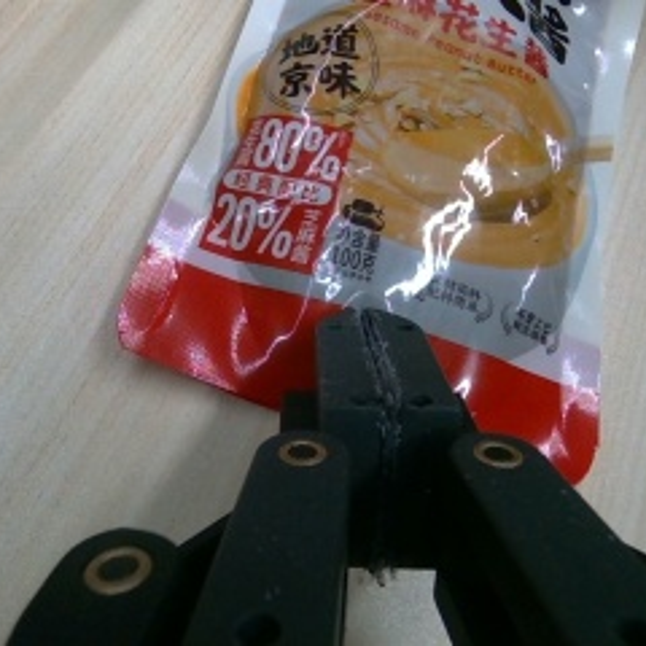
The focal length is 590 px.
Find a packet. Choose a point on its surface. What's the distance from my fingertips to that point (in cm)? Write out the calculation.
Where the fingertips would meet: pixel (362, 362), depth ≈ 11.4 cm
Packet: pixel (394, 181), depth ≈ 11.2 cm
Ahead = object depth − fingertip depth = 11.2 − 11.4 = -0.2 cm
Right of the fingertips ≈ 0.6 cm
Down from the fingertips ≈ -3.5 cm
Total distance = √(ahead² + right² + down²) = √((-0.2)² + 0.6² + (-3.5)²) = 3.6 cm
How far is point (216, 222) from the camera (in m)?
0.11
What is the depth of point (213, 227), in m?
0.11
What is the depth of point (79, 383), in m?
0.11
